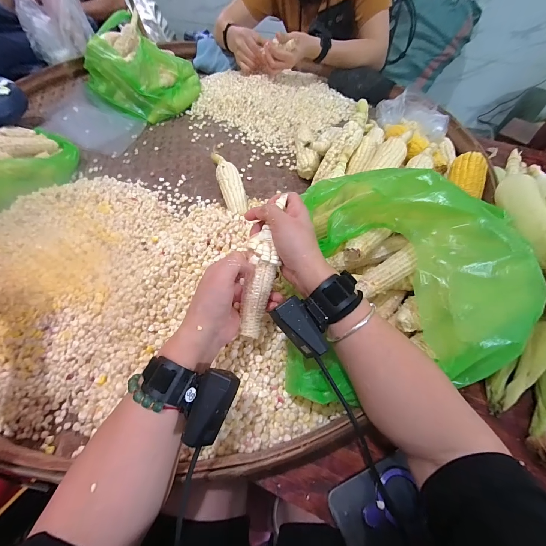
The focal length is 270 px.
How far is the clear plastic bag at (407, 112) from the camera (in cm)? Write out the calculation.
Edge pixels: (375, 107), (447, 128)
True span: about 18.2 cm
Span in the image = sqrt((447 - 375)^2 + (128 - 107)^2) = 75 px
Depth = focal length * true span / span in the image = 270 * 18.2 / 75 = 65.5 cm
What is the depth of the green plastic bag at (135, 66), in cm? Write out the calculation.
Edge pixels: (93, 35), (183, 112)
True span: about 33.9 cm
Span in the image = sqrt((183 - 93)^2 + (112 - 35)^2) = 118 px
Depth = focal length * true span / span in the image = 270 * 33.9 / 118 = 77.6 cm
